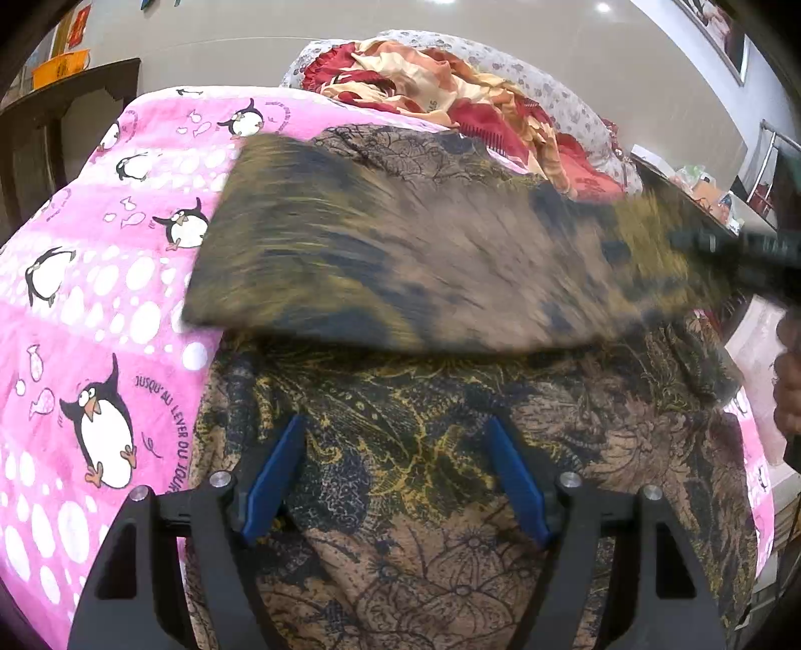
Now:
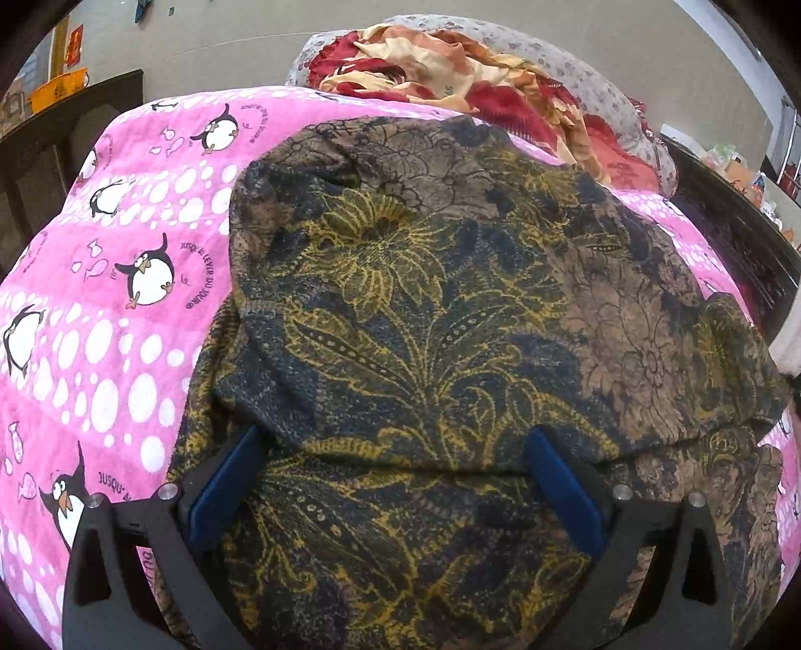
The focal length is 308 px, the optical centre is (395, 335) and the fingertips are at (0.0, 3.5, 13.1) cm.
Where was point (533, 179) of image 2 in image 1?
[503, 182]
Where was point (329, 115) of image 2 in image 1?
[343, 120]
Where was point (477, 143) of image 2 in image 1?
[461, 152]
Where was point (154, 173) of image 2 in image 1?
[181, 149]
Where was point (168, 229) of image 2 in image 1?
[202, 194]
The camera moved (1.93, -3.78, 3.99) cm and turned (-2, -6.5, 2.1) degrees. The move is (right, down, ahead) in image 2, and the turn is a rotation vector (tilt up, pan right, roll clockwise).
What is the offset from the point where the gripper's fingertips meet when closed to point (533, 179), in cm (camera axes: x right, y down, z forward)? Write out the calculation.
In image 1: (503, 182)
Lens distortion: too large to triangulate
Depth ≈ 18.8 cm
Right of the camera ≈ 10.1 cm
Down from the camera ≈ -11.4 cm
Offset = (right, down, depth) - fingertips = (10.1, -11.4, 18.8) - (0.0, 3.5, 13.1) = (10.1, -14.9, 5.7) cm
Is that point where the fingertips would close? no
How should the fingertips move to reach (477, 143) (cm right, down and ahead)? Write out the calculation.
In image 1: (461, 152)
Lens distortion: too large to triangulate
Depth ≈ 19.1 cm
Right of the camera ≈ 6.1 cm
Down from the camera ≈ -14.3 cm
Offset = (right, down, depth) - fingertips = (6.1, -14.3, 19.1) - (0.0, 3.5, 13.1) = (6.1, -17.8, 6.0) cm
Is that point where the fingertips would close? no
